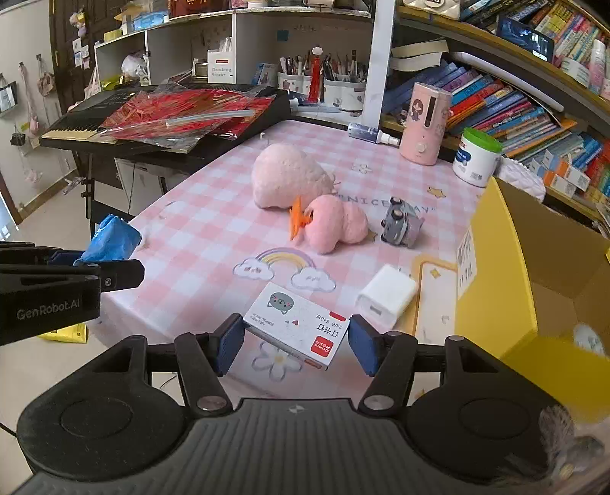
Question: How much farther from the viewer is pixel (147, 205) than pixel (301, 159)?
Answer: 94.7cm

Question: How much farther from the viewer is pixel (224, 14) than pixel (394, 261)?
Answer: 26.4cm

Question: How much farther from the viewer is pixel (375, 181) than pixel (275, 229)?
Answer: 10.7cm

